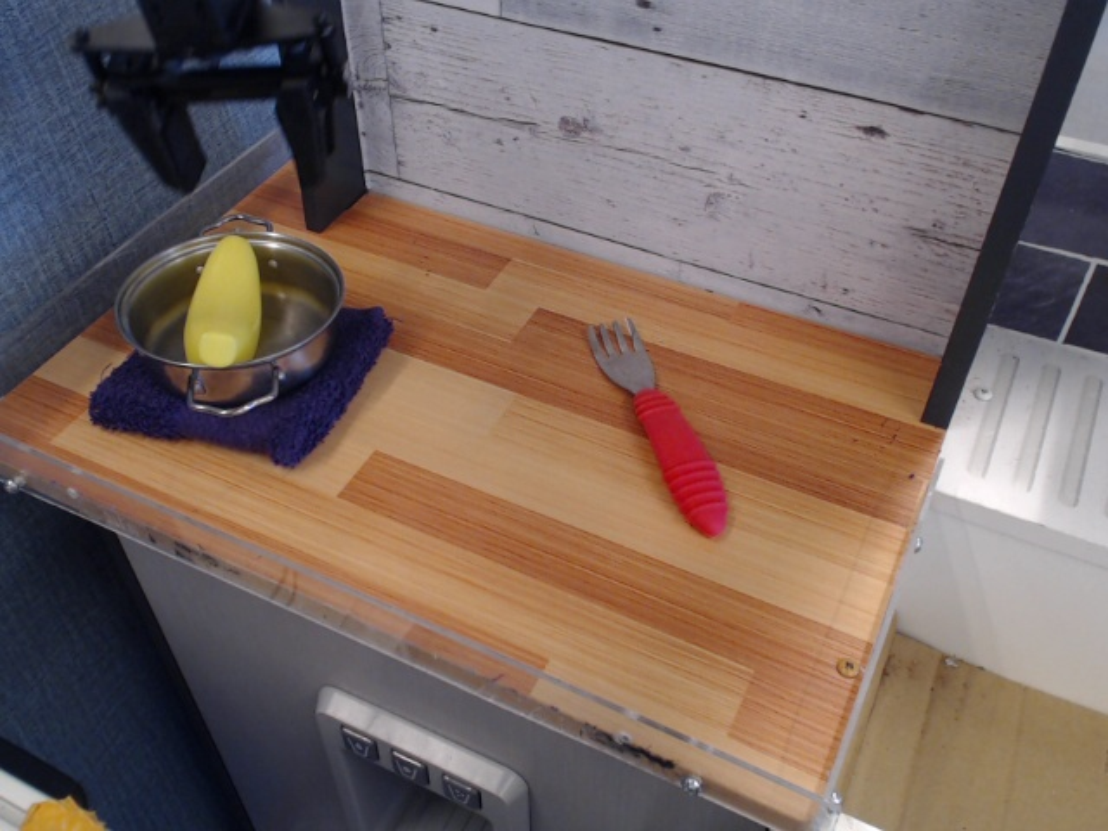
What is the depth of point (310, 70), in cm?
39.7
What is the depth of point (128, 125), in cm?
40.9
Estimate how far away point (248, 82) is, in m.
0.403
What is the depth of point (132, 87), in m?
0.401
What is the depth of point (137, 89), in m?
0.405
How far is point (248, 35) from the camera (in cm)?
38.8
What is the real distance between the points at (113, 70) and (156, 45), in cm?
2.8
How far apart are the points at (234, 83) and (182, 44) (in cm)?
2.5
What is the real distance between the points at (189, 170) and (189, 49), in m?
0.065
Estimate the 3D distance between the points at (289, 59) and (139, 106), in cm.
6.2
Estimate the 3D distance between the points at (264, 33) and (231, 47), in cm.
1.3
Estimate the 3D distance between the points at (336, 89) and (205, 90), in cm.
5.2
